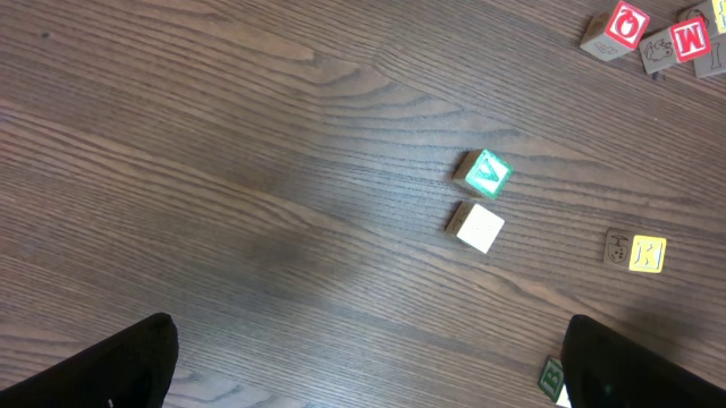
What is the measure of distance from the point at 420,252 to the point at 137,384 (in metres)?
0.259

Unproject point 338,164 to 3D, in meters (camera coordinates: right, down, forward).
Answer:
(-0.021, -0.033, 0.305)

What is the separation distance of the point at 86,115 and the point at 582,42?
1.346 feet

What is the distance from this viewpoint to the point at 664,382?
62 mm

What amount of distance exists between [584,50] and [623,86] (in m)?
0.049

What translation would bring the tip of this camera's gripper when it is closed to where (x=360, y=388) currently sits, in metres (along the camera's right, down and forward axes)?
(-0.003, 0.126, 0.225)

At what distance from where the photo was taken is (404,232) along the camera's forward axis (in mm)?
314

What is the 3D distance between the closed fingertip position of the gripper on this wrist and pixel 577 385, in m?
0.052

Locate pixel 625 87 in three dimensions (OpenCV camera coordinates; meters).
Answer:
(0.233, -0.104, 0.325)

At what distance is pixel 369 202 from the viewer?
0.310 m

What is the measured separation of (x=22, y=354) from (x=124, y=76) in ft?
0.770

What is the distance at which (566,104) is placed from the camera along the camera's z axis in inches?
12.61

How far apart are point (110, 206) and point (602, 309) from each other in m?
0.435

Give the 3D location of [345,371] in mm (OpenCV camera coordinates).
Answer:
(-16, 144, 317)

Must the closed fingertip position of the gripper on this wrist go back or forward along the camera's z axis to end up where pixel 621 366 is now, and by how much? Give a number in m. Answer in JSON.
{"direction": "back", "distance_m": 0.026}

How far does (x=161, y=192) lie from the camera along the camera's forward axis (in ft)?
0.961

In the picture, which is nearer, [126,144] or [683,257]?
[126,144]

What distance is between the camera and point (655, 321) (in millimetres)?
343

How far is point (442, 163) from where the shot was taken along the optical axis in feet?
1.028

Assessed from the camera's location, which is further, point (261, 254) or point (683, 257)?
point (683, 257)

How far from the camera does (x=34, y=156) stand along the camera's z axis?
28.2 centimetres

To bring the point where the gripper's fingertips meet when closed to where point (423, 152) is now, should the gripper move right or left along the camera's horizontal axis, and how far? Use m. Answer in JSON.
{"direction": "right", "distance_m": 0.051}

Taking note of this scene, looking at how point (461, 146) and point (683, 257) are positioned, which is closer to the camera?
point (461, 146)

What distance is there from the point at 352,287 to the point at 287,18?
0.741 feet

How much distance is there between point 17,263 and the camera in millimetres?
286
